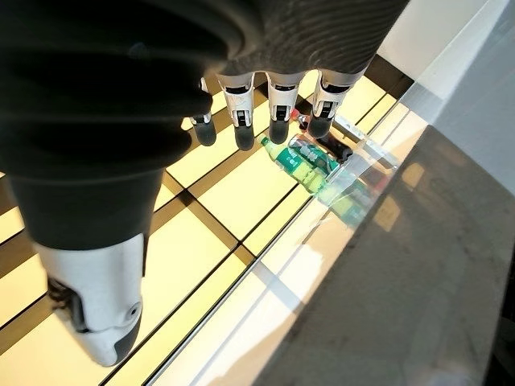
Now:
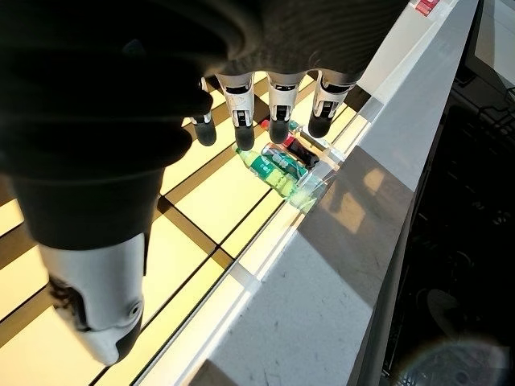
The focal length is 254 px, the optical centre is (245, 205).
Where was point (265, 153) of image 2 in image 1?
[293, 145]
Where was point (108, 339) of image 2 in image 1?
on the gripper
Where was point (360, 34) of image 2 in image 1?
on the gripper
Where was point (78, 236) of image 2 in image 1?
on the gripper
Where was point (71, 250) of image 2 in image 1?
on the gripper
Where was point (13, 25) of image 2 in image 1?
on the gripper
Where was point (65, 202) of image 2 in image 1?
on the gripper
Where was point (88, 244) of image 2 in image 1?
on the gripper
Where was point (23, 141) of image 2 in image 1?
on the gripper
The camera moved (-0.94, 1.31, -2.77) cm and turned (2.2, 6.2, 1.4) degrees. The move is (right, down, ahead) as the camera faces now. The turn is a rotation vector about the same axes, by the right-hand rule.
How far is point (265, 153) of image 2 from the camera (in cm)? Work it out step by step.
Same point in image 1: (293, 145)
Lens distortion: small
Corrected for the turn = (293, 145) rotated by (-2.2, -6.2, -1.4) degrees = (263, 155)
Disparity in x = 263 − 265 = -2 px, too small to triangulate
Depth ≈ 75.8 cm
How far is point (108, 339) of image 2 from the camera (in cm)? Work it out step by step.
Same point in image 1: it moves with the camera, so can't triangulate
Depth ≈ 8.1 cm
